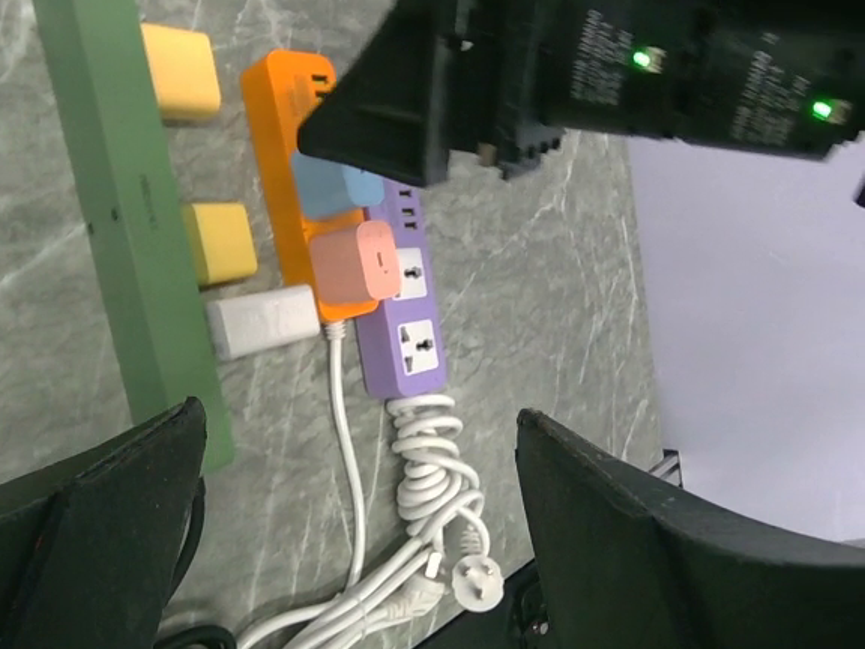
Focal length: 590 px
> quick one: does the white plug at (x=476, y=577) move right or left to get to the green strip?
Left
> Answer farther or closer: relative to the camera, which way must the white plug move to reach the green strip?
Closer
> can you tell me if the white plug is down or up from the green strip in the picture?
Down
